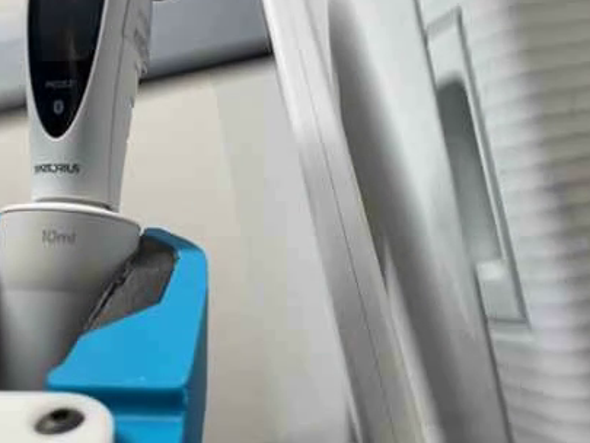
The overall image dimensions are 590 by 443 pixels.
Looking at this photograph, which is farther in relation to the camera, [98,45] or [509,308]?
[509,308]

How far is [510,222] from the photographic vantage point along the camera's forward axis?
0.218 m

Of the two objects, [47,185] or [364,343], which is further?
[364,343]

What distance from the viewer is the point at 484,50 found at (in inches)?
8.40

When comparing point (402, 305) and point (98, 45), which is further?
point (402, 305)

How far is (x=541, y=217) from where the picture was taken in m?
0.209

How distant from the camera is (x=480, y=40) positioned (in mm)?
214

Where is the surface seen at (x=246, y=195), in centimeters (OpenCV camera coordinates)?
(-4.0, -2.1, 52.8)

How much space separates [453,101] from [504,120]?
0.025 meters

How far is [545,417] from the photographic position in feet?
0.729

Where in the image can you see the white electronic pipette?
(82, 88)

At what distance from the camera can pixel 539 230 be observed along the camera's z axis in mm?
210

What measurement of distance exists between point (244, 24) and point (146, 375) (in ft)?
0.735

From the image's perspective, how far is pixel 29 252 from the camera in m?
0.111

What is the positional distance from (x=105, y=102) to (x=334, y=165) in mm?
141

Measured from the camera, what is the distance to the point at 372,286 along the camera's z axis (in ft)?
0.768

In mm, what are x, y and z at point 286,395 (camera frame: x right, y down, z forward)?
(-7, 138, 512)
